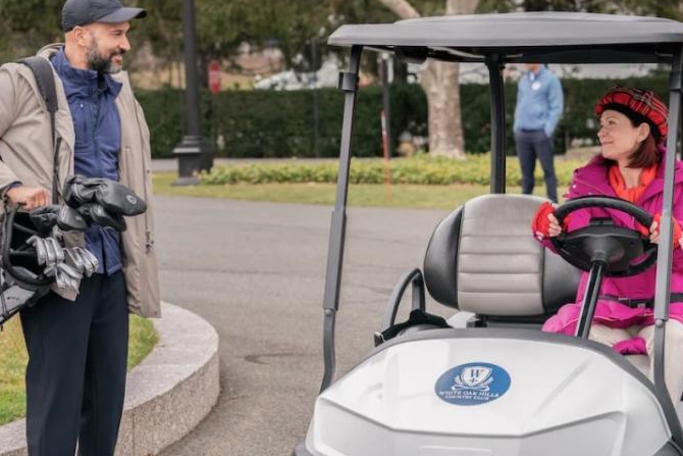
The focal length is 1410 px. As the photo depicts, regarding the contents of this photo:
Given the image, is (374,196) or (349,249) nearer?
(349,249)

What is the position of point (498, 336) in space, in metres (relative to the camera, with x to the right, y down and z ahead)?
(0.42, 0.29, 3.74)

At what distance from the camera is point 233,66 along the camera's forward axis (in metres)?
29.5

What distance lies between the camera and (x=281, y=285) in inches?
389

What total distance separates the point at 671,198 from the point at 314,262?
725 cm

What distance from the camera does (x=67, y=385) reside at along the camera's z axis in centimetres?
421

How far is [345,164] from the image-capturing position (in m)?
4.15

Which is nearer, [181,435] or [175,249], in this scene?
[181,435]

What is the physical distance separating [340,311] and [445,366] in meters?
5.22

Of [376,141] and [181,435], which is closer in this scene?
[181,435]

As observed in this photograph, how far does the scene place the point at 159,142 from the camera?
26642 millimetres

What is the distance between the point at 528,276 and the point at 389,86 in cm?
2172

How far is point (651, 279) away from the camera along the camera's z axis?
4.28 metres

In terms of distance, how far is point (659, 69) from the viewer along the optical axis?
27.8m

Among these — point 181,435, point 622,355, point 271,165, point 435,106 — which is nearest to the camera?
point 622,355

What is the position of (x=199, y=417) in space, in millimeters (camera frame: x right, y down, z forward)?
(-618, 824, 6113)

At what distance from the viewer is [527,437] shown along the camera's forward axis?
10.8 ft

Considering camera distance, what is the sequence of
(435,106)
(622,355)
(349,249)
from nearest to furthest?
(622,355), (349,249), (435,106)

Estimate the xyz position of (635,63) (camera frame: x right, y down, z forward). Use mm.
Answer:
(1024, -571, 4916)

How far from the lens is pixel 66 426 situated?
423 centimetres

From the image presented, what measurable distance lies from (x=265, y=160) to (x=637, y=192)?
2072 cm

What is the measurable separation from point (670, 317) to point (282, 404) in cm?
275

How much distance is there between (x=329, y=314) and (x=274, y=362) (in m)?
3.48
